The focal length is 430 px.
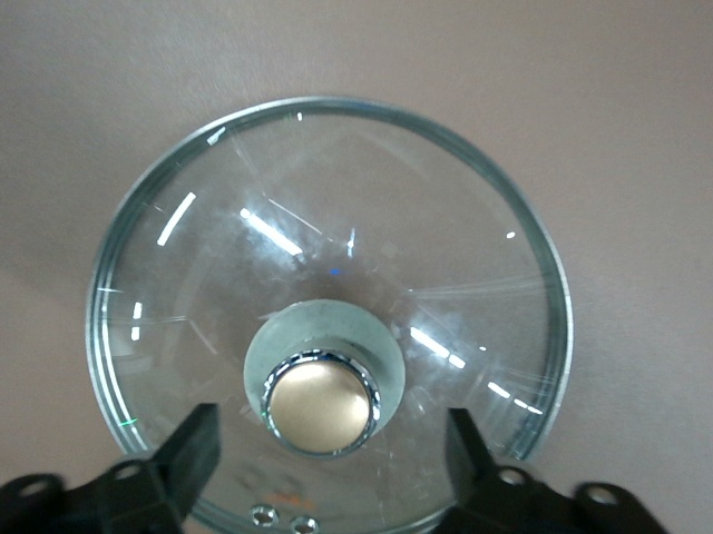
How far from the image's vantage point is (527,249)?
0.671 ft

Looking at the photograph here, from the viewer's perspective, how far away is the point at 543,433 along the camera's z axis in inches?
8.64

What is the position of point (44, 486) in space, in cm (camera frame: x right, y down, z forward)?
(-7.3, 5.0, 9.9)

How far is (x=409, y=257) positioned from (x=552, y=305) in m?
0.074

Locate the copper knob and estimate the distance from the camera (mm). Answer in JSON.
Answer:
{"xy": [320, 406], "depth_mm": 143}

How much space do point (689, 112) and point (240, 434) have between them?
0.261m

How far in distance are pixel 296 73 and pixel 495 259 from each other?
0.124 meters

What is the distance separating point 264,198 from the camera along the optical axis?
200 mm

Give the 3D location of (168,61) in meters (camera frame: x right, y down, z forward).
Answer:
(-0.085, -0.093, 0.190)

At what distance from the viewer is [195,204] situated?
0.200m

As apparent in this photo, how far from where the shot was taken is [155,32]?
0.617 ft

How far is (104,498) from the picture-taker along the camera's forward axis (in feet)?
0.319

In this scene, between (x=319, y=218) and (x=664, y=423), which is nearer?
(x=319, y=218)

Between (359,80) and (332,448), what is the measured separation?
0.154 m

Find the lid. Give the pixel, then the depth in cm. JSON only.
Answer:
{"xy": [334, 210], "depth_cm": 20.1}

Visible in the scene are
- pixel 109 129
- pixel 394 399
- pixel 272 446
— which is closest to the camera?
pixel 394 399

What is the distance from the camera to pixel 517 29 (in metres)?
0.190

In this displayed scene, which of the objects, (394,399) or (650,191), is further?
(650,191)

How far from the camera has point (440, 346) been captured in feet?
0.680
